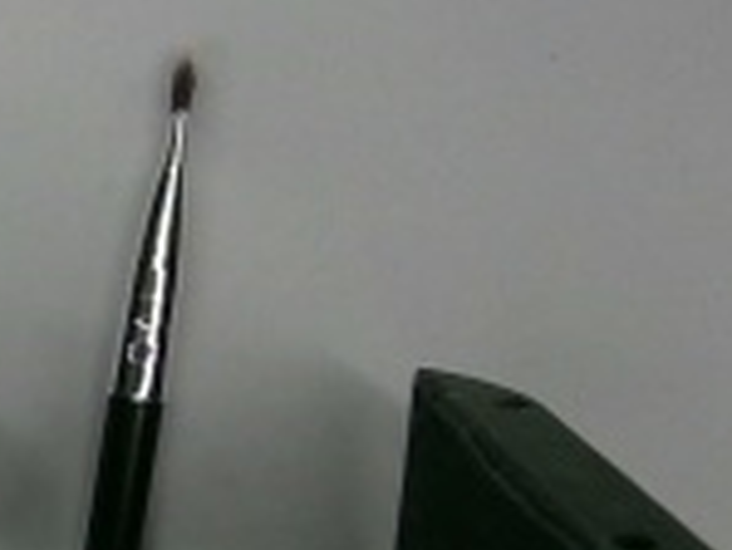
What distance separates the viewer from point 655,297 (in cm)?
12.7

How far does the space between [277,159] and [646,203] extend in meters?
0.040

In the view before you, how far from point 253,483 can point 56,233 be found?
0.034 metres

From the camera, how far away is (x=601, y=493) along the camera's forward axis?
0.078m

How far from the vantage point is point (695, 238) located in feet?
0.421

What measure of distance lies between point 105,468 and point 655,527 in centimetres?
5.8

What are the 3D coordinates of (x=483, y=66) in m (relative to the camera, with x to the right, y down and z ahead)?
(0.012, -0.022, 0.124)

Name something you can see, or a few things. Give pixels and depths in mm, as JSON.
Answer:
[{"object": "thin brush", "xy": [115, 513], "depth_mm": 109}]

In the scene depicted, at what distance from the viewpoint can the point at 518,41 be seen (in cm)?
12.5

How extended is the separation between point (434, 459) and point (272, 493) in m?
0.030

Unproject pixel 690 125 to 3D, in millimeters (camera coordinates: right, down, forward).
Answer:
(33, -16, 129)

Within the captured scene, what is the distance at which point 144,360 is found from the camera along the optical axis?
112mm

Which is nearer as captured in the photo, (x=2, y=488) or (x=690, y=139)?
(x=2, y=488)

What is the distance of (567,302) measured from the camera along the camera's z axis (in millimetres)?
124

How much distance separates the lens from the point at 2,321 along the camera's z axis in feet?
0.358

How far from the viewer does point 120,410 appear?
111 mm
